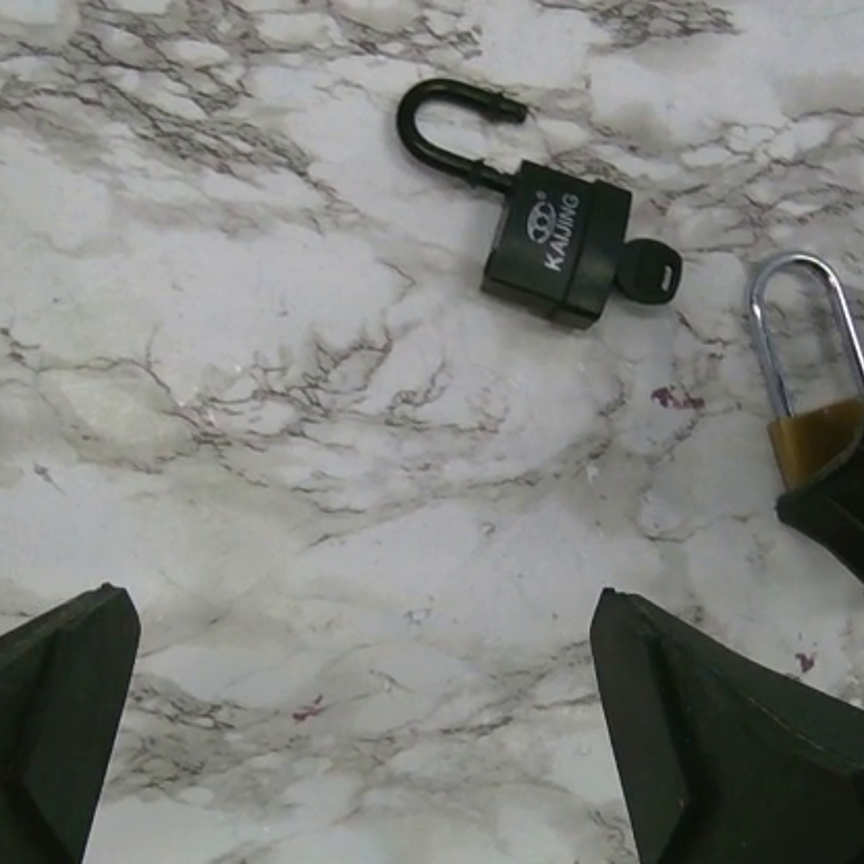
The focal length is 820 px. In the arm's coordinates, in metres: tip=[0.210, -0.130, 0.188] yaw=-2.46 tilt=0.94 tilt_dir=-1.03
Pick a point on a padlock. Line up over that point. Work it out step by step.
Padlock: at (561, 254)
Where the gripper would land: (298, 578)
Gap right in the image ≈ 0.099 m
Gap up in the image ≈ 0.126 m
Image right, in the arm's axes = (cos(yaw), sin(yaw)) = (cos(-2.46), sin(-2.46)) = (-0.777, -0.630)
Image up, in the arm's axes = (-sin(yaw), cos(yaw)) = (0.630, -0.777)
Move = gap right × image right + gap up × image up = 0.099 × (-0.777, -0.630) + 0.126 × (0.630, -0.777) = (0.002, -0.160) m
Target = tip + move = (0.210, -0.130) + (0.002, -0.160) = (0.212, -0.290) m
Distance to move = √(0.002² + (-0.160)²) = 0.160 m
Lined up to begin with (within 0.02 m)? 0.160 ≥ 0.02, so no
